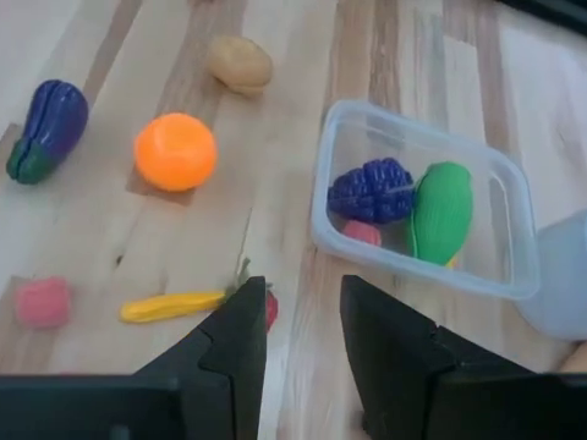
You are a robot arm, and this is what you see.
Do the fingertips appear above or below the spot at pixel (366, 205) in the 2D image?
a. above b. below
b.
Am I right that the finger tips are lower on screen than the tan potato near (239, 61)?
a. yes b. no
a.
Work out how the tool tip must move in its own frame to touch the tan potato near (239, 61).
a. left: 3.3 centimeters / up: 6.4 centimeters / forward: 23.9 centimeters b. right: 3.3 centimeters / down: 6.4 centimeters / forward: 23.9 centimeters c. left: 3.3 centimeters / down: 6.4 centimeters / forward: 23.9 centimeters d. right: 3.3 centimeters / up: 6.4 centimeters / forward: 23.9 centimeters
a.
